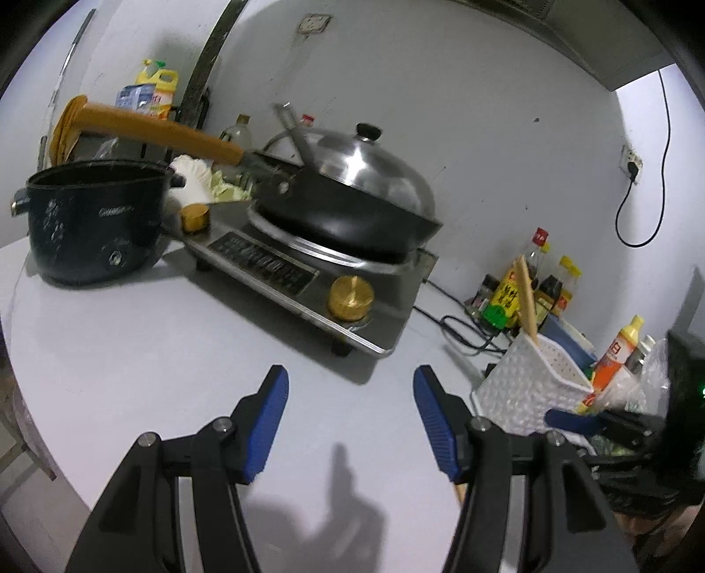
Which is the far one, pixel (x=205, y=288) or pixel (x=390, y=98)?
pixel (x=390, y=98)
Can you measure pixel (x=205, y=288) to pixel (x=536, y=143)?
77.1 cm
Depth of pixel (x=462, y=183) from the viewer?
57.3 cm
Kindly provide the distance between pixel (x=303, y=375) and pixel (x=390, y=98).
67.0 cm
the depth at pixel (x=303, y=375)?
26.2 cm
